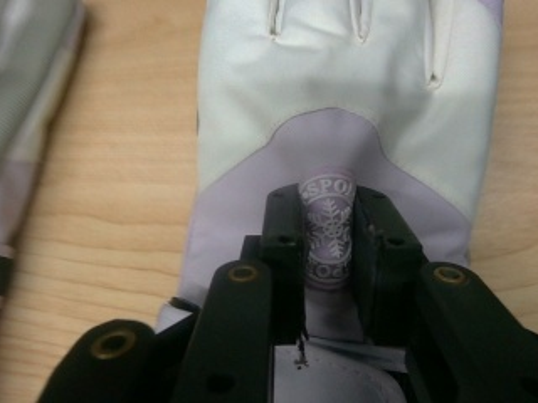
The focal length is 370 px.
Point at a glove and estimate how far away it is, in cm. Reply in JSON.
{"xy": [350, 83], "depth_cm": 9.5}
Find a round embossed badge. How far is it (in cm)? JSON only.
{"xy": [327, 190], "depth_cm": 9.7}
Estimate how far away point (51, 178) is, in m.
0.177
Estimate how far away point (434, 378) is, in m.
0.062
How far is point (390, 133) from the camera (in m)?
0.104
